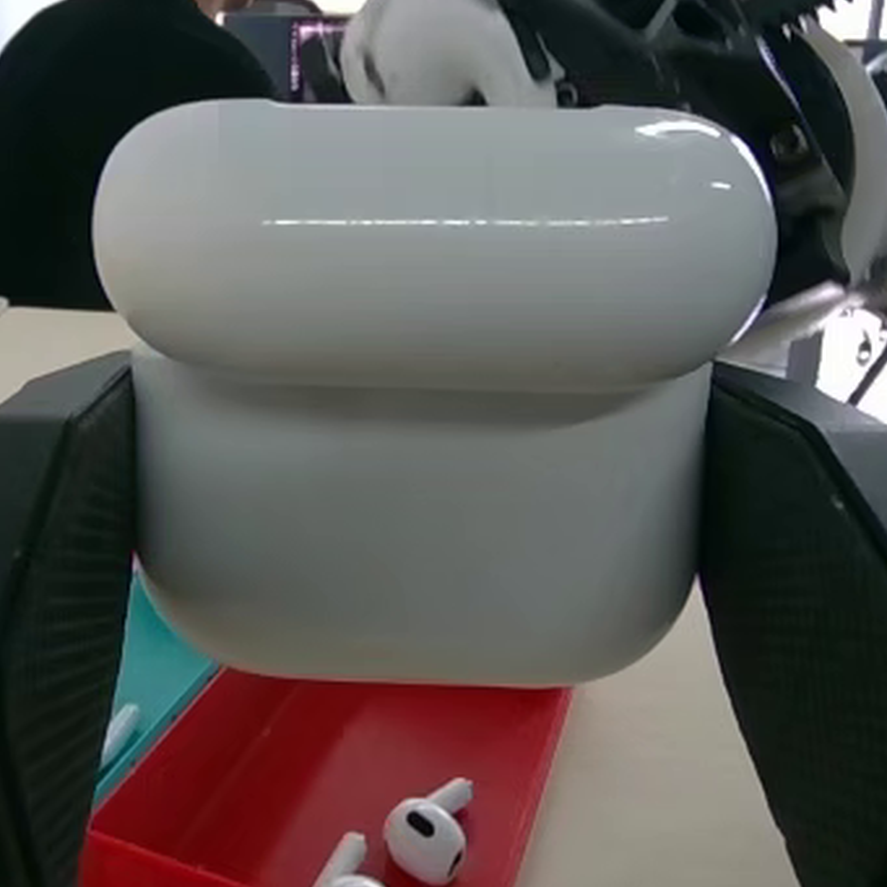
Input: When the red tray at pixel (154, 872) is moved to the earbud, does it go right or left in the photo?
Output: right
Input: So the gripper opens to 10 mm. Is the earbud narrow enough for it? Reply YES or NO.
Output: NO
